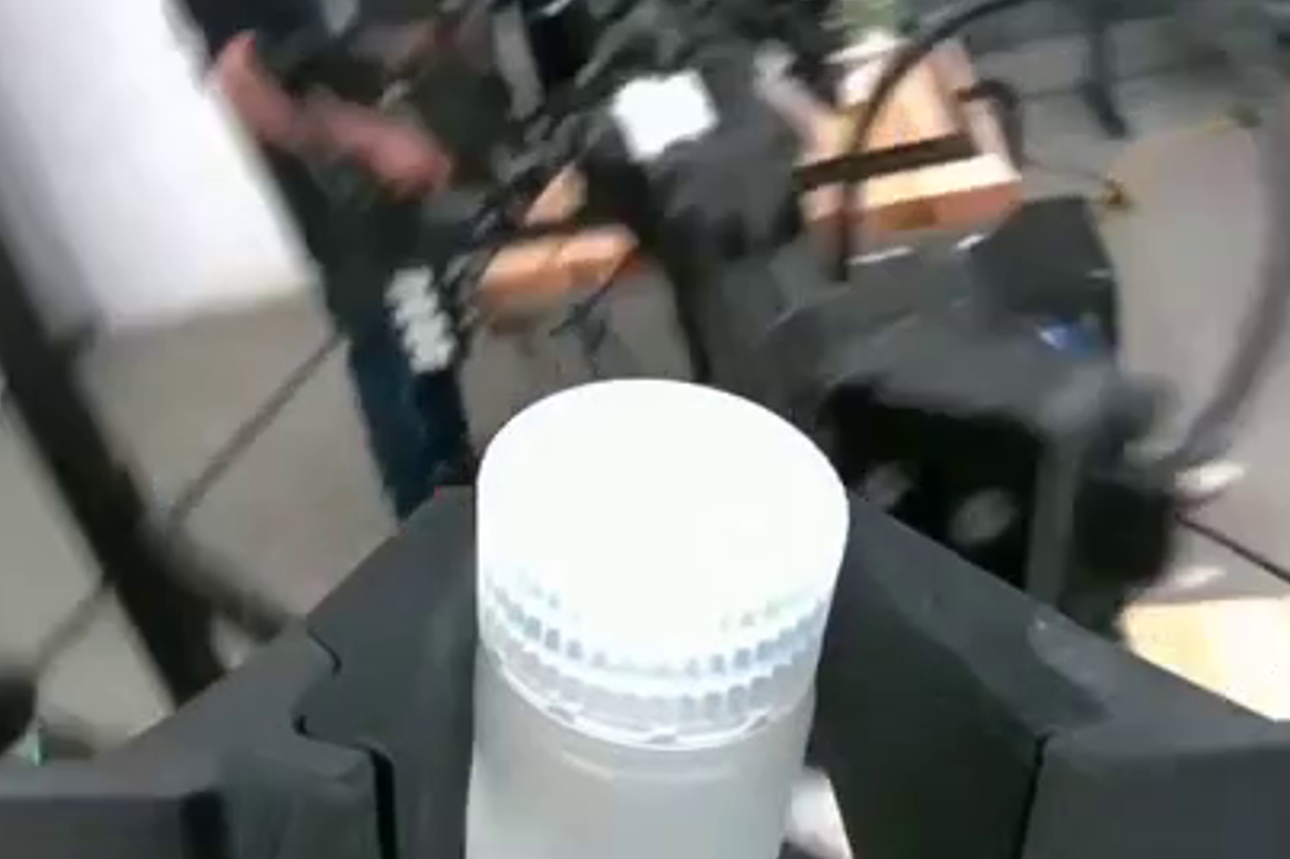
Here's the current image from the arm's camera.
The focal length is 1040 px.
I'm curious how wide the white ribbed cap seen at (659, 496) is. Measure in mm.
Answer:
Around 30 millimeters across.
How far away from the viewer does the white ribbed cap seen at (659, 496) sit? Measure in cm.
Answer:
The white ribbed cap seen at (659, 496) sits about 9.1 centimeters away.
